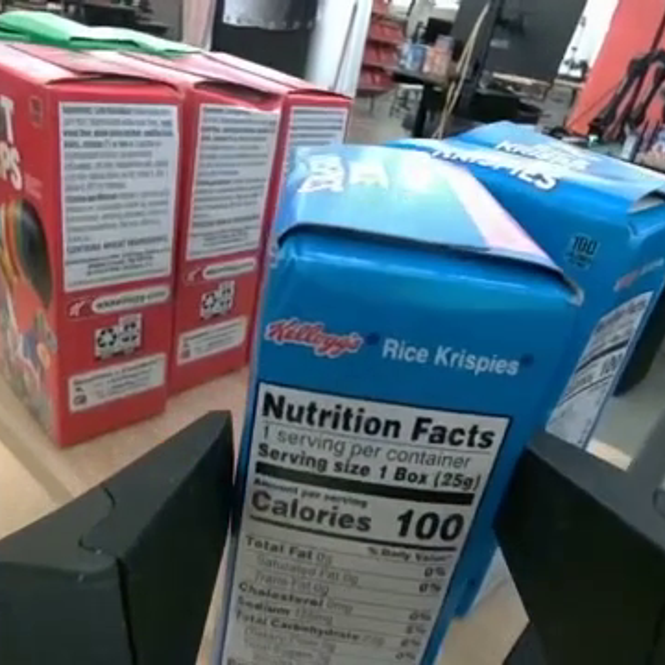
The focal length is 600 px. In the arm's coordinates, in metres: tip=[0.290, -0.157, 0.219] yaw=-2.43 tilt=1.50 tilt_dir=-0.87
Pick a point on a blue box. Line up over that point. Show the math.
Blue box: at (606, 213)
Spot straight below the gripper: (364, 438)
Gap right in the image ≈ 0.052 m
Gap up in the image ≈ 0.041 m
Image right, in the arm's axes = (cos(yaw), sin(yaw)) = (cos(-2.43), sin(-2.43)) = (-0.757, -0.653)
Image up, in the arm's axes = (-sin(yaw), cos(yaw)) = (0.653, -0.757)
Move = gap right × image right + gap up × image up = 0.052 × (-0.757, -0.653) + 0.041 × (0.653, -0.757) = (-0.013, -0.065) m
Goal = tip + move = (0.290, -0.157) + (-0.013, -0.065) = (0.277, -0.222) m
Length of the move = √((-0.013)² + (-0.065)²) = 0.066 m
Lined up before the move (within 0.02 m)? 0.066 ≥ 0.02, so no
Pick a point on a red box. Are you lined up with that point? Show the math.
Red box: at (233, 102)
Spot straight below the gripper: (364, 438)
Gap right in the image ≈ -0.043 m
Gap up in the image ≈ 0.131 m
Image right, in the arm's axes = (cos(yaw), sin(yaw)) = (cos(-2.43), sin(-2.43)) = (-0.757, -0.653)
Image up, in the arm's axes = (-sin(yaw), cos(yaw)) = (0.653, -0.757)
Move = gap right × image right + gap up × image up = -0.043 × (-0.757, -0.653) + 0.131 × (0.653, -0.757) = (0.118, -0.071) m
Goal = tip + move = (0.290, -0.157) + (0.118, -0.071) = (0.408, -0.228) m
Length of the move = √(0.118² + (-0.071)²) = 0.138 m
Lined up (within 0.02 m)? 0.138 ≥ 0.02, so no
